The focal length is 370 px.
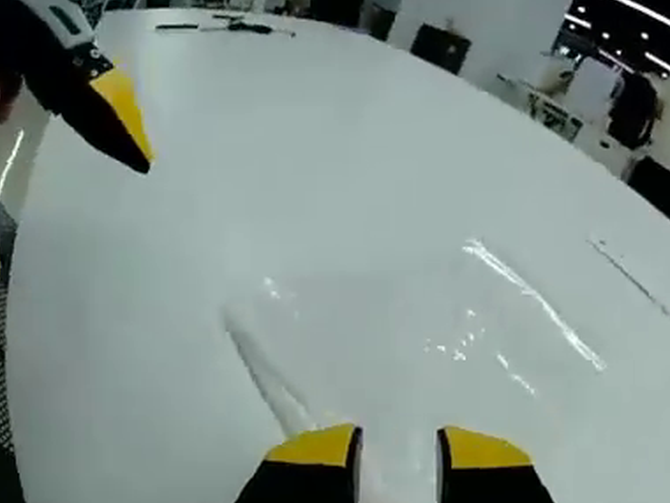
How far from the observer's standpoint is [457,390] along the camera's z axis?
0.635ft

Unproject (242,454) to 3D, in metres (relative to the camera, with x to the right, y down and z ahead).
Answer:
(-0.045, 0.091, 0.148)

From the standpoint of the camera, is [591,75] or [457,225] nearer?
[457,225]

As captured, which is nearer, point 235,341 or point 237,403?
point 237,403

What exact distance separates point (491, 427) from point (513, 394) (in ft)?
0.103

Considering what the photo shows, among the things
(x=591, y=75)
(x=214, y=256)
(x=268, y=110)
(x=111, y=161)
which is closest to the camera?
(x=214, y=256)

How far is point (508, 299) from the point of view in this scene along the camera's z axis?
25.9 cm

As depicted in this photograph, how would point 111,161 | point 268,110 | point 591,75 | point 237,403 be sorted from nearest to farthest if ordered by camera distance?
point 237,403 → point 111,161 → point 268,110 → point 591,75

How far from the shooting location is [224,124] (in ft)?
1.216

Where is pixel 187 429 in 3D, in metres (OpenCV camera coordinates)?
(-0.072, 0.082, 0.150)

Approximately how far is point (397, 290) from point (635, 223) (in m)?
0.487

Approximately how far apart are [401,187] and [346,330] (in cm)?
18.0

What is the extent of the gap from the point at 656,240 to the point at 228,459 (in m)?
0.634

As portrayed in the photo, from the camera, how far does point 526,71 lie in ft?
5.844

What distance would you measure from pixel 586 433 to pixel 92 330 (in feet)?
0.985

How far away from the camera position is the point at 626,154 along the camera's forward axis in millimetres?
1244

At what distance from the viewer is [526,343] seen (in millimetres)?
229

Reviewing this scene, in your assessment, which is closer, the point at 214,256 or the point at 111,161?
the point at 214,256

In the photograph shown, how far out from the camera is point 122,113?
0.132m

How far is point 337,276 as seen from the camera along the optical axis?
0.244 m

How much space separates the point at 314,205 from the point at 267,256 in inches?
2.82

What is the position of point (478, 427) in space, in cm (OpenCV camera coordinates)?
(7.5, 9.8, 17.7)

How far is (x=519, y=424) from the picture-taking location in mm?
180
